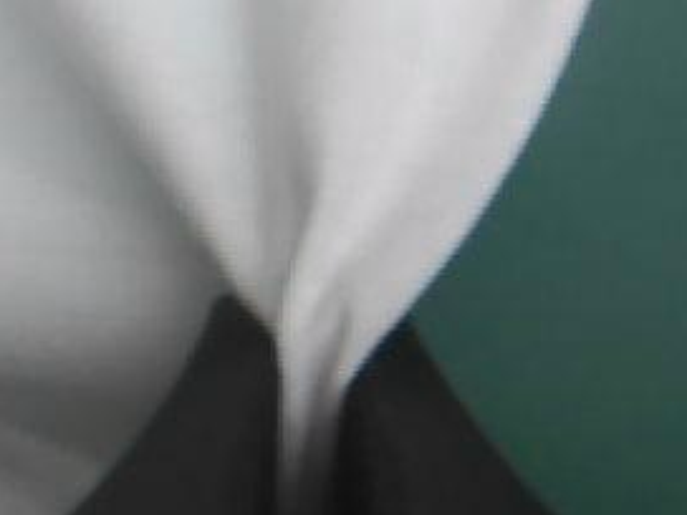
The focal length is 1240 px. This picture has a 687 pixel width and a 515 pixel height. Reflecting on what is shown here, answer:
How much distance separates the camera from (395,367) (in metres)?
0.11

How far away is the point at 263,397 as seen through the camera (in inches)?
3.98

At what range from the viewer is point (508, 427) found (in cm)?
21.6

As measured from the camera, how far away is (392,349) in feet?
0.36

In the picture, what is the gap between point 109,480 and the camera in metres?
0.09

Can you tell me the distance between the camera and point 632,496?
0.22 m

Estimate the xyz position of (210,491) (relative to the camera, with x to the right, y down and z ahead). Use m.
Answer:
(-0.009, 0.015, 0.087)

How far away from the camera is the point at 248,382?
0.333 ft

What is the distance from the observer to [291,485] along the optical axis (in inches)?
4.49

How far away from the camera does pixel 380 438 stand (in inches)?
3.76
